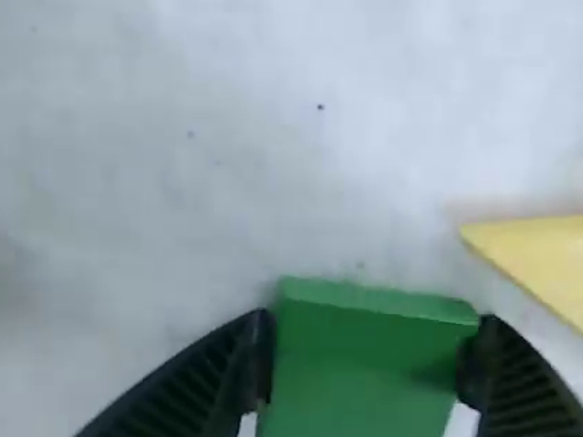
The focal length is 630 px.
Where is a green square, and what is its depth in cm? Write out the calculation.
Position in the image: (366, 376)
Edge pixels: (274, 366), (455, 388)
Apparent size = sqrt((455 - 274)^2 + (388 - 366)^2) = 182 px
Real size ≈ 3.3 cm
Depth = focal length * real size / apparent size = 630 * 3.3 / 182 = 11.4 cm
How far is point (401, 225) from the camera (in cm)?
10.7
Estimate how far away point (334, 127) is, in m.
0.101
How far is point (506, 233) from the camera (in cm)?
10.6
